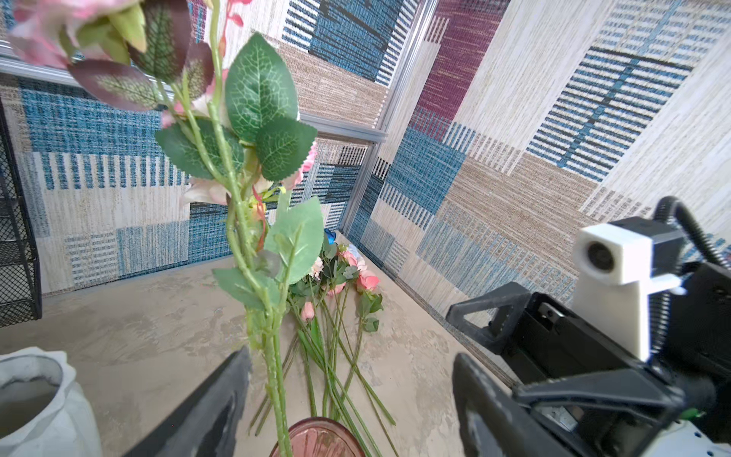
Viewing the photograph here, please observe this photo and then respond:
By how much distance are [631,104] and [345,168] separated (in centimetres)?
69.1

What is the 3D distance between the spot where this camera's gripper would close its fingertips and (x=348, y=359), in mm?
530

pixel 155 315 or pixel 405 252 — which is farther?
pixel 405 252

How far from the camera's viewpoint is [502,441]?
7.0 centimetres

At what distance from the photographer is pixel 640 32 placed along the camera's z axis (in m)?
0.481

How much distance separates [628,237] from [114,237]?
2.411 feet

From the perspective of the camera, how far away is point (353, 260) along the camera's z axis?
29.02 inches

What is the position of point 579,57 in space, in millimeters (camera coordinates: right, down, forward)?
(484, -323, 539)

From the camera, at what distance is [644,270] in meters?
0.161

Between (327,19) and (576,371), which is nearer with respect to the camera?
(576,371)

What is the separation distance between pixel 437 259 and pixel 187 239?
704 mm

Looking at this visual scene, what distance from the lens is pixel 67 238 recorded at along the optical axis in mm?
458

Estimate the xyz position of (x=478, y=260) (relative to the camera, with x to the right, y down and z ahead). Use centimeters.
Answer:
(36.5, 10.6, 73.2)

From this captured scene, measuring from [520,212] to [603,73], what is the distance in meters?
0.302

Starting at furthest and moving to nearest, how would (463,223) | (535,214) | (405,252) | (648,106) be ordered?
1. (405,252)
2. (463,223)
3. (535,214)
4. (648,106)

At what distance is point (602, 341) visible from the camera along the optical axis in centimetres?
18.1

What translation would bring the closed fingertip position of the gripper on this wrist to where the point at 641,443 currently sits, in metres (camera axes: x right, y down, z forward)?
(0.164, 0.066, 0.050)

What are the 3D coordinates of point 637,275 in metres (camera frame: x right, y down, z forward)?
(0.181, 0.032, 0.162)

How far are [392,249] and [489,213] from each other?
1.136 ft

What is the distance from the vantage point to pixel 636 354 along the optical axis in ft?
0.570

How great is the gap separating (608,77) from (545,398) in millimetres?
661

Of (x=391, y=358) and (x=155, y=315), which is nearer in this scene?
(x=155, y=315)

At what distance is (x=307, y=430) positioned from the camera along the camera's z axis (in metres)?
0.251

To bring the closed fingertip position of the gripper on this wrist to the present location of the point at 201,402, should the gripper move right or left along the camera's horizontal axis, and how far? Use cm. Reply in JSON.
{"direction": "left", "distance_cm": 3.9}

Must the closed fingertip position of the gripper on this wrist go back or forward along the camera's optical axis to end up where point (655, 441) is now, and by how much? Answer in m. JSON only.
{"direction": "forward", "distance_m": 0.048}

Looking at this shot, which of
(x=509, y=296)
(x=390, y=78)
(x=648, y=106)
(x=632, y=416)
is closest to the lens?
(x=632, y=416)

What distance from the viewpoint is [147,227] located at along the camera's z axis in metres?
0.544
